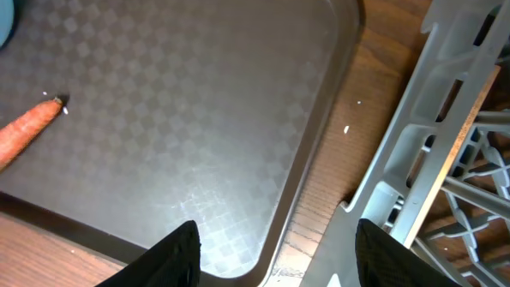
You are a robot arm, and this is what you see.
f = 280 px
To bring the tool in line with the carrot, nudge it left.
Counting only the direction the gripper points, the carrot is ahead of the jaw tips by 155 mm.
